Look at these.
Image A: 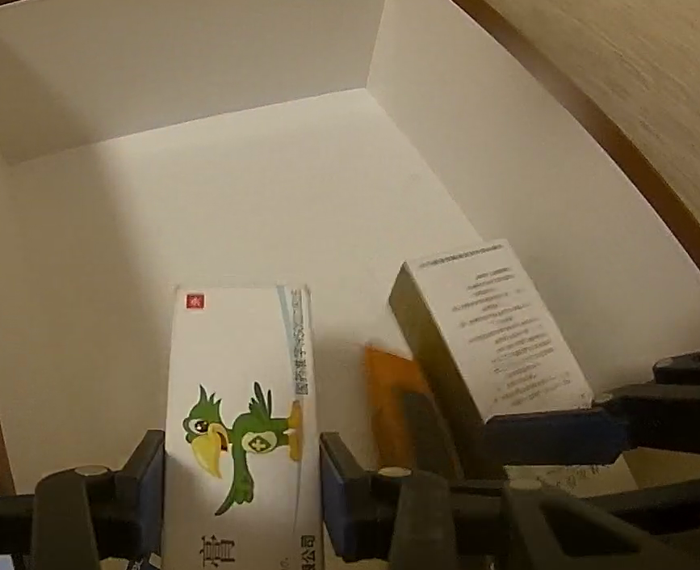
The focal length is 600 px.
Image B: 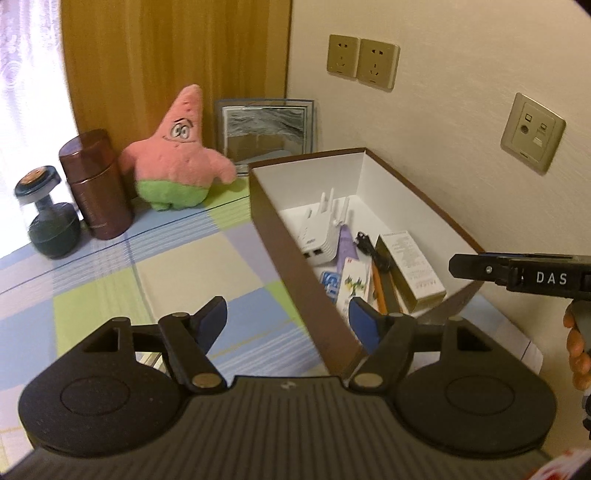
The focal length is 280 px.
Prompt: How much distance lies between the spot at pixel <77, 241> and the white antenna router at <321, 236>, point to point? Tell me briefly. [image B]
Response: Around 19.2 inches, point to point.

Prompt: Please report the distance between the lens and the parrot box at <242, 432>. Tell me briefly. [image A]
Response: Approximately 5.5 inches.

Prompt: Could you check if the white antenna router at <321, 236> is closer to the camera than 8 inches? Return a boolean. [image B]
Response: false

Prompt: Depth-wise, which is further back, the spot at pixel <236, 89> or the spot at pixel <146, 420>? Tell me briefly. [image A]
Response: The spot at pixel <236, 89>, I'd say.

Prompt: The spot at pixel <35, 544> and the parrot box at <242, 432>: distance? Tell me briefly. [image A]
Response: About 2.8 inches, straight-line.

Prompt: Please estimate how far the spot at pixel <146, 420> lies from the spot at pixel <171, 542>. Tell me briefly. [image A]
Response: My estimate is 5.0 inches.

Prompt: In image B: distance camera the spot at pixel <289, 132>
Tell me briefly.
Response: That's 23.4 inches.

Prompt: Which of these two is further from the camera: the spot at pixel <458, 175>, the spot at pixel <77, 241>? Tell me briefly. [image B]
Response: The spot at pixel <77, 241>, by depth.

